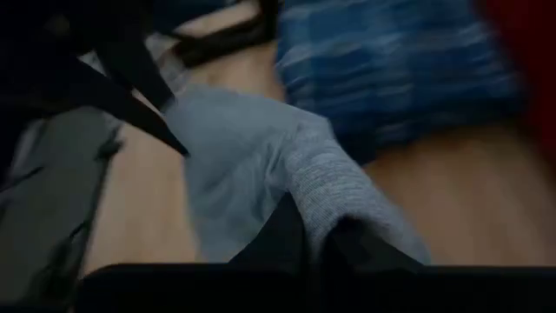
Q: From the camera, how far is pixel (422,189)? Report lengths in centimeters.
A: 34.3 centimeters
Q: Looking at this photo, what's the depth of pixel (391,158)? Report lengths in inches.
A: 14.8 inches
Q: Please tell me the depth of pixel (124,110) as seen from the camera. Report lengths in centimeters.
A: 13.3 centimeters
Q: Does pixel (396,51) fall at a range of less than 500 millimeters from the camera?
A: yes
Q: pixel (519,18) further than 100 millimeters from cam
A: yes
